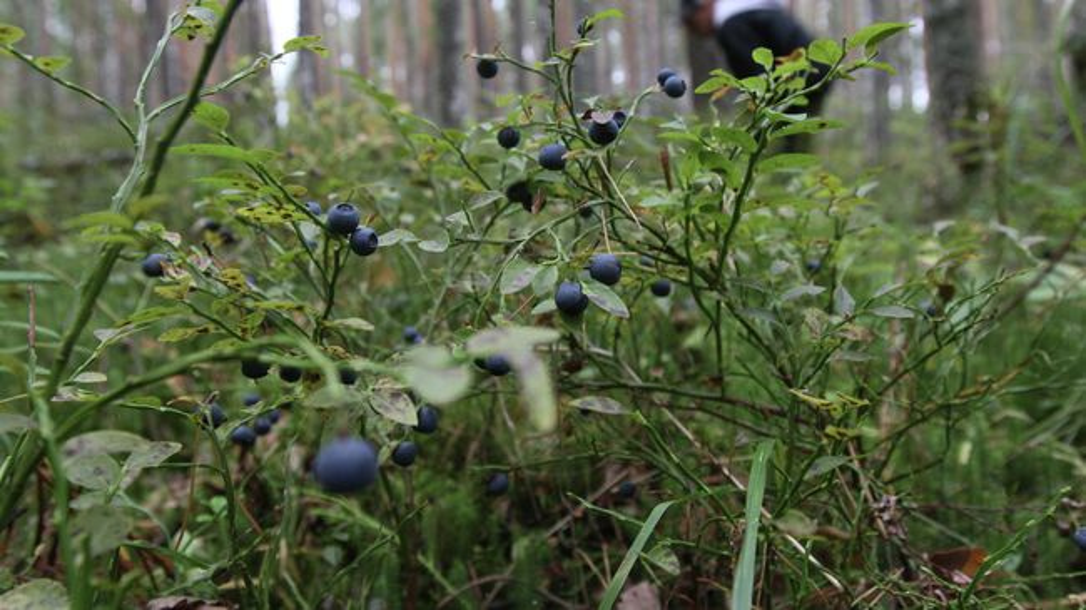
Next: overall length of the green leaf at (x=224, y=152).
0.7 inches
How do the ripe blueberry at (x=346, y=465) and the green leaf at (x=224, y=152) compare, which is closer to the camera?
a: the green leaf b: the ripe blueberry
b
